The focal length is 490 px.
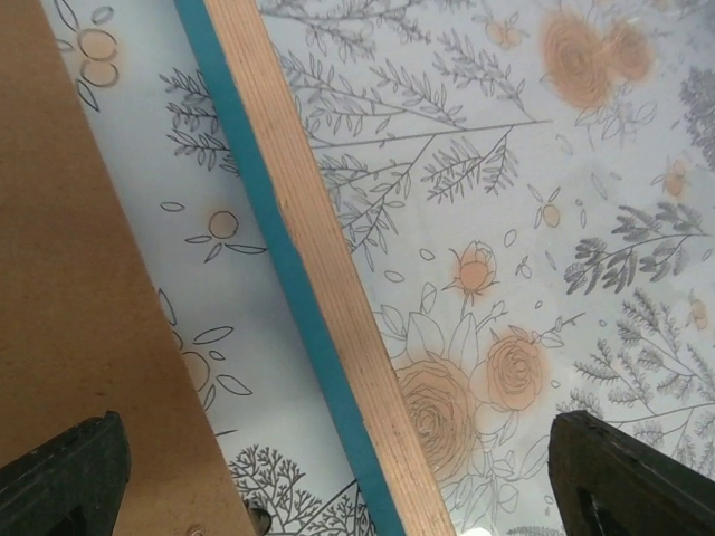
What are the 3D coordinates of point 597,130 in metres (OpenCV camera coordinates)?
(0.106, -0.061, 0.220)

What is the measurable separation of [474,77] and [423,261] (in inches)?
3.11

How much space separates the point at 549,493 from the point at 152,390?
0.142 meters

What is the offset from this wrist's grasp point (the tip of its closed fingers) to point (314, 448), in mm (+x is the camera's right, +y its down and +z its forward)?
(-8, 17, 42)

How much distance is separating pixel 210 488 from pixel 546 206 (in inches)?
6.25

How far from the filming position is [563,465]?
0.301 feet

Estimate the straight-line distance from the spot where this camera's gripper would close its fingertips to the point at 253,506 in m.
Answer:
0.050

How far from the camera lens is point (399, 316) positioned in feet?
0.517

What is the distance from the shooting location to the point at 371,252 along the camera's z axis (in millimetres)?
156

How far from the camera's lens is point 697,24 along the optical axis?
276mm

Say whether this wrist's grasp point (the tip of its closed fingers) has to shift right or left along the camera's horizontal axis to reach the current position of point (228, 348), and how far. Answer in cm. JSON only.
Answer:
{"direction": "left", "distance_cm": 3.1}

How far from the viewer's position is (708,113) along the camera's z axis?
10.52 inches

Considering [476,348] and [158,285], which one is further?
[476,348]

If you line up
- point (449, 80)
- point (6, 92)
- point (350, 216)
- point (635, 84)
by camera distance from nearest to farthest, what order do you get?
point (6, 92)
point (350, 216)
point (449, 80)
point (635, 84)

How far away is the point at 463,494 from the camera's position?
6.26 inches

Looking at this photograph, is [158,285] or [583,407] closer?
[158,285]

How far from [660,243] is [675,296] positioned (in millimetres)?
25

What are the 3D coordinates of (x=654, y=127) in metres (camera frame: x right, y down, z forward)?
(0.143, -0.068, 0.241)

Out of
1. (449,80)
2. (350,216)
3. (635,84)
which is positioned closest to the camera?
(350,216)

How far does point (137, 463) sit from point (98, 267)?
0.048 m

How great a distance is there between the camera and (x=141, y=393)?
114 mm

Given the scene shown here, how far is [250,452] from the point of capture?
0.424ft

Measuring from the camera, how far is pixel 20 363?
103 mm

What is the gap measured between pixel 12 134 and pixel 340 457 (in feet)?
0.394

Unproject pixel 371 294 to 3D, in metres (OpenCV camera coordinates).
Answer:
(0.004, 0.008, 0.154)

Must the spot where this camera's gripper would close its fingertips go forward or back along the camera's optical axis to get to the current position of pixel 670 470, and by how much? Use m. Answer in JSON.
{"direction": "back", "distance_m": 0.026}
